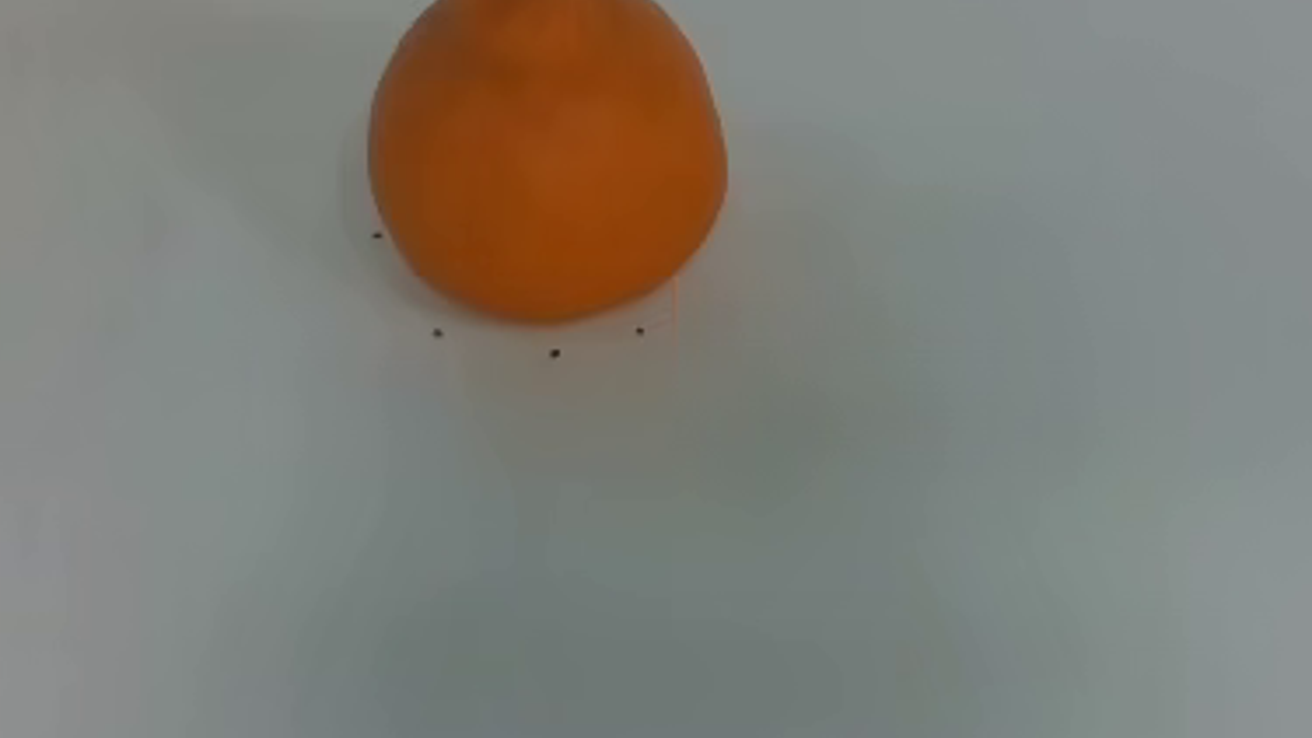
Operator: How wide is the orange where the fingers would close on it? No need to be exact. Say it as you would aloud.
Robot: Eight centimetres
